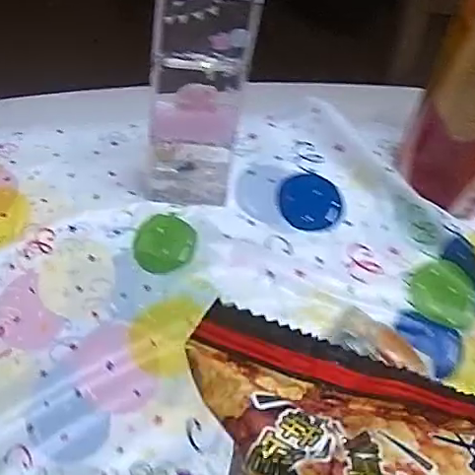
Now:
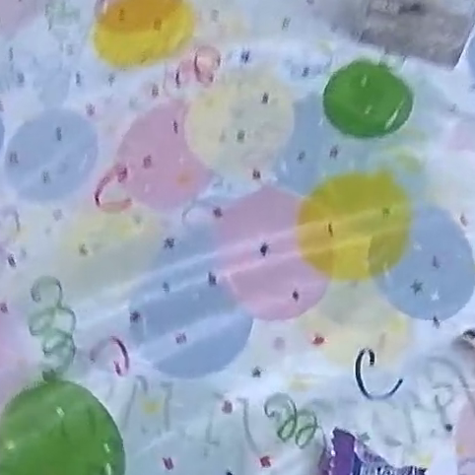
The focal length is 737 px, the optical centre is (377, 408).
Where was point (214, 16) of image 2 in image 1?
[43, 201]
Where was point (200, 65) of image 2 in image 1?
[40, 241]
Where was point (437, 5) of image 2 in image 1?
[203, 160]
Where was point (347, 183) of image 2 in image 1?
[159, 309]
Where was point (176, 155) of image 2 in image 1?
[36, 311]
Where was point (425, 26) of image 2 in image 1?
[197, 178]
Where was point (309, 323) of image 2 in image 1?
[150, 410]
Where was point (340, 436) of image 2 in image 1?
out of view
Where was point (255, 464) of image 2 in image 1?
out of view
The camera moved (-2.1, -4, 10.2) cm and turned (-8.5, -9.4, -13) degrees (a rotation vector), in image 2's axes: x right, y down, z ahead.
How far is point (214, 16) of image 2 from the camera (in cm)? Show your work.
In image 1: (43, 201)
Lens distortion: too large to triangulate
Depth: about 29.4 cm
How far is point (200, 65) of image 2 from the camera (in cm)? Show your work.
In image 1: (40, 241)
Lens distortion: too large to triangulate
Depth: about 28.3 cm
